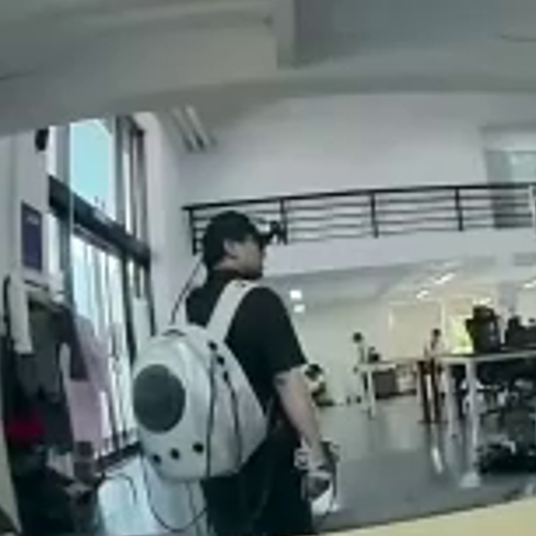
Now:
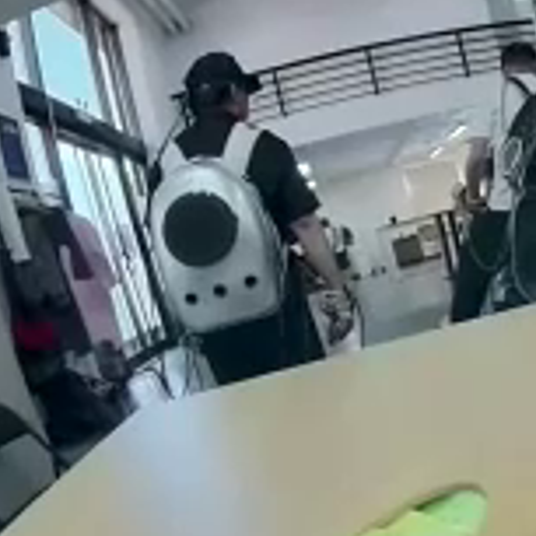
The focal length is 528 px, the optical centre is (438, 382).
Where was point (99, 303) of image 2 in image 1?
[87, 403]
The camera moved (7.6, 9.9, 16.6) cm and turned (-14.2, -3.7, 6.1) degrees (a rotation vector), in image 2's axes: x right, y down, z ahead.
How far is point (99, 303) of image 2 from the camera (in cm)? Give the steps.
In image 1: (87, 403)
Lens distortion: too large to triangulate
Depth by eye ~ 319.7 cm
